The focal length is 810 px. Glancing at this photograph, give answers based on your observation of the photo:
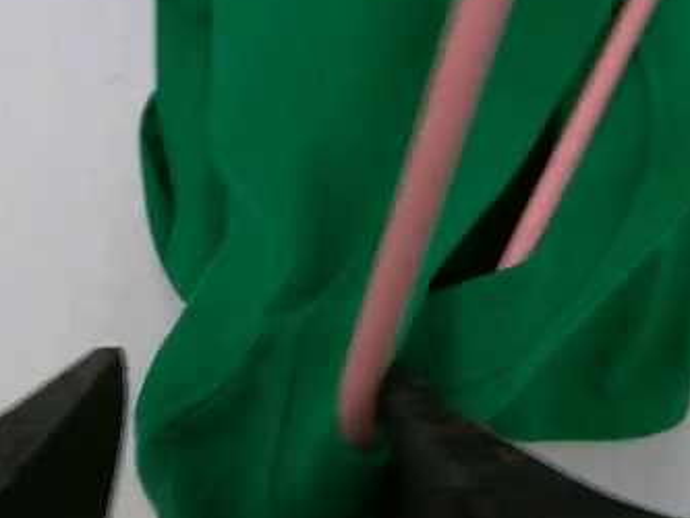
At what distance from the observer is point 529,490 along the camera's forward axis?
0.084 m

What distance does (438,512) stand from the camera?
8.4 cm

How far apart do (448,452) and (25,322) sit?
1.225 ft

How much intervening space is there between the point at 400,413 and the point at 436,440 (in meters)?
0.013

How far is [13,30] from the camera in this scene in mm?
407

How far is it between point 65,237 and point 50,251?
12 mm

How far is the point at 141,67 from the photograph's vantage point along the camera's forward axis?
0.386m

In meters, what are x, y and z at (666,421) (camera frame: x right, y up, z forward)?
(0.119, -0.061, 0.311)

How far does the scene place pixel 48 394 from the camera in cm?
11.5

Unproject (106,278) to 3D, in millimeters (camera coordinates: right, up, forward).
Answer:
(-121, -10, 403)

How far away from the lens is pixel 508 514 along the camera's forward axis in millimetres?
74

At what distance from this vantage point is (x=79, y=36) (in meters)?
0.395

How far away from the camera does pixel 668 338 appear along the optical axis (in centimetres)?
30.2

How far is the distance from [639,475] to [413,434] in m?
0.265

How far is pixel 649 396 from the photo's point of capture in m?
0.308

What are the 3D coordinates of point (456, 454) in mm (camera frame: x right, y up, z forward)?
(13, -23, 94)
